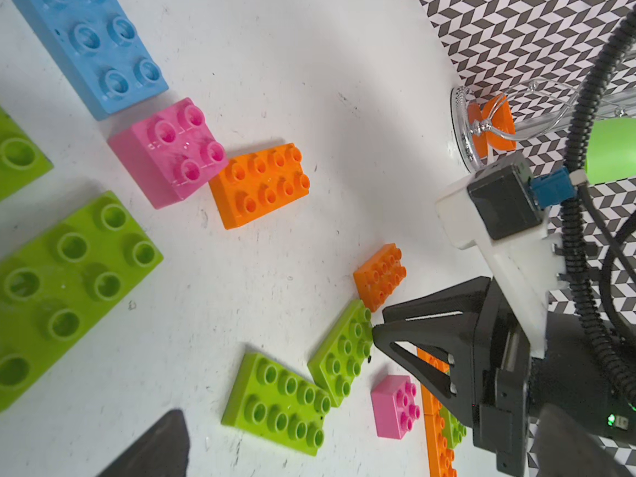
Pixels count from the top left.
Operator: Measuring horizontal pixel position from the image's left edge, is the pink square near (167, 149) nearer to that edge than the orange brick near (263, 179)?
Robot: yes
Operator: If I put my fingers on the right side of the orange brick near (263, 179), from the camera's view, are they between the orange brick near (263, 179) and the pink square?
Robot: no
